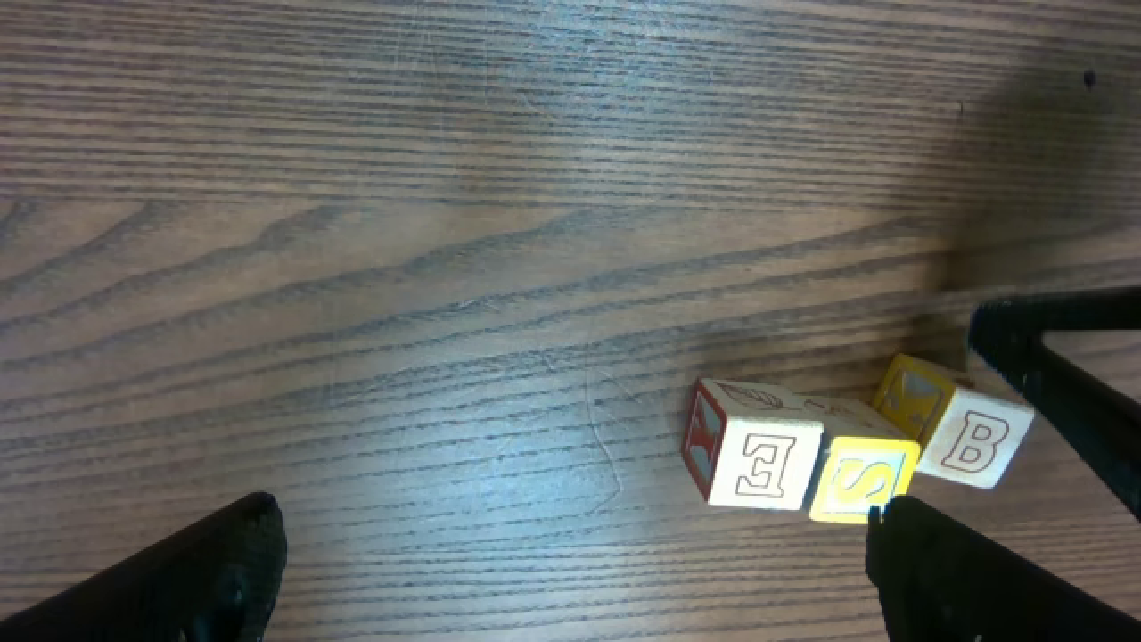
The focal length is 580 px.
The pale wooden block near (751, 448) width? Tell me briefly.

My estimate is 4.0 cm.

